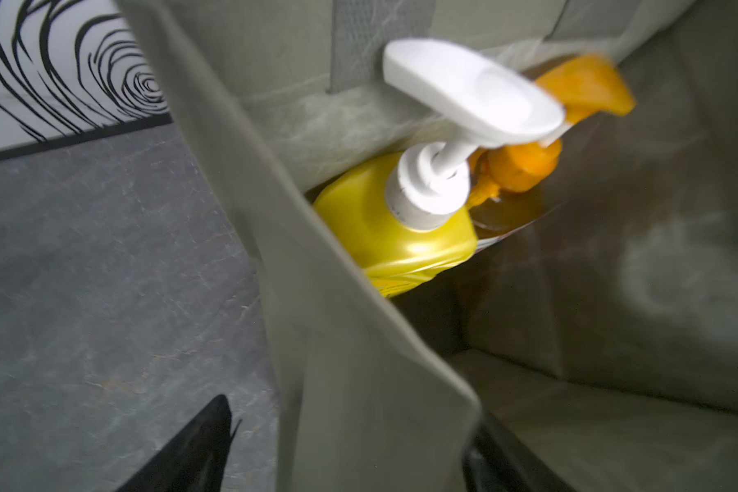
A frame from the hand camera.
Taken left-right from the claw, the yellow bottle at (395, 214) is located 2.6 cm to the right.
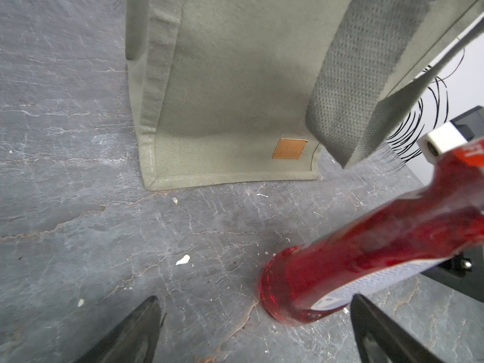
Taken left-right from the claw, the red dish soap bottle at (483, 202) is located 8.3 cm to the right.
